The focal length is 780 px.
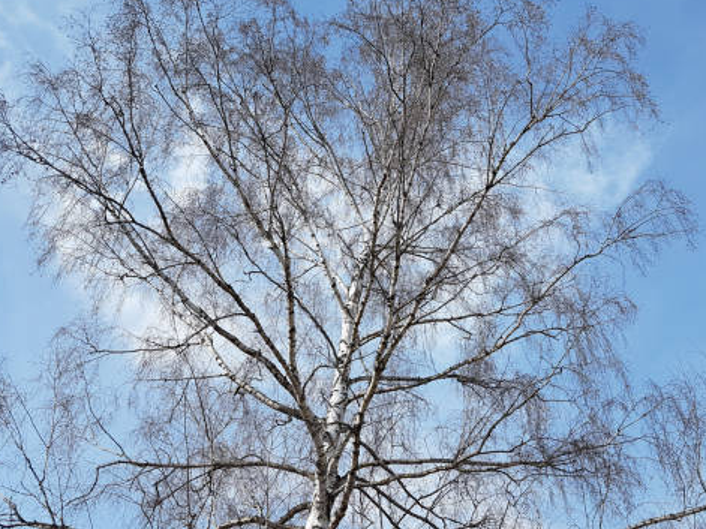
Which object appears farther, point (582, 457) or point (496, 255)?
point (496, 255)

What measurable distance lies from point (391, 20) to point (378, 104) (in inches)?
33.7

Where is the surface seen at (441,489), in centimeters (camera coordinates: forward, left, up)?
(618, -71, -180)

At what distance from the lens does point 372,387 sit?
5245 millimetres

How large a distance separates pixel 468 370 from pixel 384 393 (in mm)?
768

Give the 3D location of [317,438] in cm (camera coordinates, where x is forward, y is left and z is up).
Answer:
(561, 26, -125)

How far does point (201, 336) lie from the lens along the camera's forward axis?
6.90 m

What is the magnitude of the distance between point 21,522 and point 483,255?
174 inches

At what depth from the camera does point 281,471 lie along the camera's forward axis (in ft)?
20.7

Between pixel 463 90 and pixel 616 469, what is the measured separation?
12.4 feet

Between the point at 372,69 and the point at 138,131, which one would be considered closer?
the point at 138,131

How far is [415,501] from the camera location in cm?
625

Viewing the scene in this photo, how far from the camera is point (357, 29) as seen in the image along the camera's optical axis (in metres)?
7.54

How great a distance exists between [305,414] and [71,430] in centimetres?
205

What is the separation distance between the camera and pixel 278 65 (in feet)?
22.9

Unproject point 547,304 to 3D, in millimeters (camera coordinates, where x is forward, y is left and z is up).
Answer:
(6609, -1666, -346)

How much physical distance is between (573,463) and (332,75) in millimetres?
4455

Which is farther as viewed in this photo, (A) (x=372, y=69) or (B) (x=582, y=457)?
(A) (x=372, y=69)

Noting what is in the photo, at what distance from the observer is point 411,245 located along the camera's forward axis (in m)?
7.52

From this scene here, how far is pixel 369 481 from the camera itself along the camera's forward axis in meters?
6.35

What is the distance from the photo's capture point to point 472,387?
678 cm
